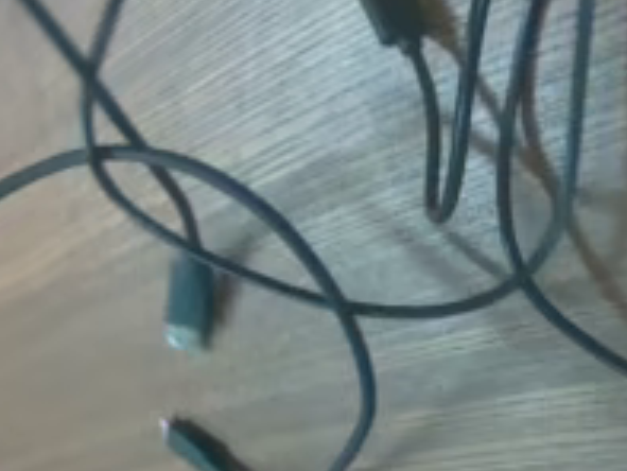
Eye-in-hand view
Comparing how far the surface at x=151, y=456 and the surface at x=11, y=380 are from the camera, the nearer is the surface at x=151, y=456.
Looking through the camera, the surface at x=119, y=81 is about 0.38 m away.
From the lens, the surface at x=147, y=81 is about 0.37 m away.
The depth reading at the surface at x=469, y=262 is 0.28 m.
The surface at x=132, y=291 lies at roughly 0.40 m from the camera.
